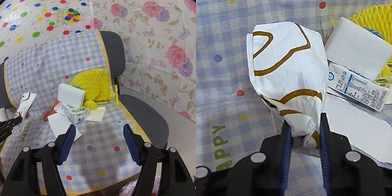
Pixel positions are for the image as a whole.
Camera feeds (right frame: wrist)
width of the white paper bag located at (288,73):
5.3 cm
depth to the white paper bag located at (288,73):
12.9 cm
